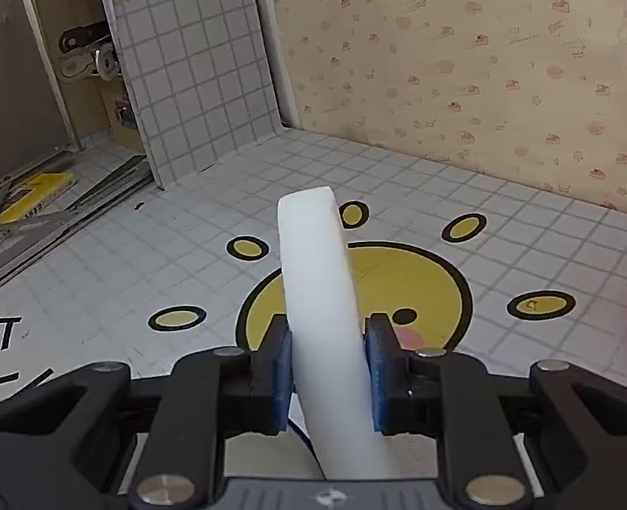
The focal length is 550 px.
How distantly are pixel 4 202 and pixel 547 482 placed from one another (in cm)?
53.0

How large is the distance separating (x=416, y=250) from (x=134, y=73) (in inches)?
10.04

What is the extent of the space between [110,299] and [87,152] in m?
0.30

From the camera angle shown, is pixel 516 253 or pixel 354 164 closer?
pixel 516 253

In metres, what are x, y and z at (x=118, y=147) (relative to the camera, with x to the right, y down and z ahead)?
(-0.212, -0.112, 0.574)

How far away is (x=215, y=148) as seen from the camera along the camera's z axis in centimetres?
47.4

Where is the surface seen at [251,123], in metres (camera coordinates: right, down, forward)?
(-0.056, -0.117, 0.493)

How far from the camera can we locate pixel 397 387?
0.10 meters

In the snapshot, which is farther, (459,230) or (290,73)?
(290,73)

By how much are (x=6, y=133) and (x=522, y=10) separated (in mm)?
528

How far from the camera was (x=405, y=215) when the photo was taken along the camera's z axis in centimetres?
35.2

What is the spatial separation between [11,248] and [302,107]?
0.925 ft

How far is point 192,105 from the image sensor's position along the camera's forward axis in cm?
44.8

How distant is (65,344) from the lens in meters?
0.30

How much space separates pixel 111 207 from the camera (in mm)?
443

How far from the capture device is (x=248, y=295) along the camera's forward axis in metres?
0.31

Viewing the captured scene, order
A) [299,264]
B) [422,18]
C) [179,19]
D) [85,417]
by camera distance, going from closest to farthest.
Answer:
[85,417]
[299,264]
[422,18]
[179,19]

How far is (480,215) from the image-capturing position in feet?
1.10

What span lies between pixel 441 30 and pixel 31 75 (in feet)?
1.49

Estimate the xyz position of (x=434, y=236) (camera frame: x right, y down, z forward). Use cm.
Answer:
(7.1, -1.0, 32.7)

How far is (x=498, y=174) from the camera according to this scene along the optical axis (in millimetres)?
373

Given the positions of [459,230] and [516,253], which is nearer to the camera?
[516,253]

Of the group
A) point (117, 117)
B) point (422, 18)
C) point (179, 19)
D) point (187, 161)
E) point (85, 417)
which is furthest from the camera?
point (117, 117)
